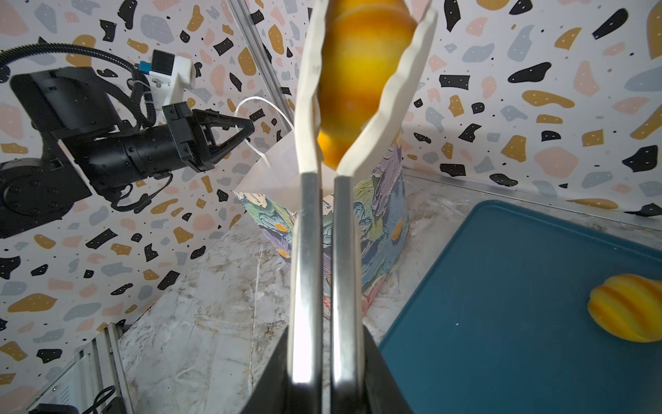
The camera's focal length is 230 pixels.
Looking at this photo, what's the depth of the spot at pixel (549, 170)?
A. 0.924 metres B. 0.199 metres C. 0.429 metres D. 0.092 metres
C
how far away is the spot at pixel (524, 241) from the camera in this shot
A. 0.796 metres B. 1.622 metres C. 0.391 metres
C
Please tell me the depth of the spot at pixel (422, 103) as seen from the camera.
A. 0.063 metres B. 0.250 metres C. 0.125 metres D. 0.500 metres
D
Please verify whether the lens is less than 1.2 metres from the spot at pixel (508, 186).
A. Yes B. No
A
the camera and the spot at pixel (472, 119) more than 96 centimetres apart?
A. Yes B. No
B
